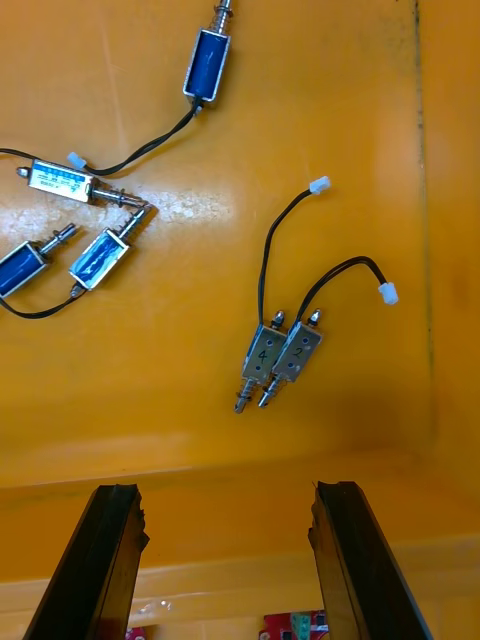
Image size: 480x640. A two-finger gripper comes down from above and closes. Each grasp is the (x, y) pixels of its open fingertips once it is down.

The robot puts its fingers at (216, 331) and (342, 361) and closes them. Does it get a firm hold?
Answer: Yes

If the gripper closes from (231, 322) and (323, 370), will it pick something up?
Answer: Yes

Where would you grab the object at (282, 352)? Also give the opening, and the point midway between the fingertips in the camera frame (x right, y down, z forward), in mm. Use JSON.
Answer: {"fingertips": [[228, 336], [311, 381]], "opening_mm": 52, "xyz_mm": [22, 26, 213]}

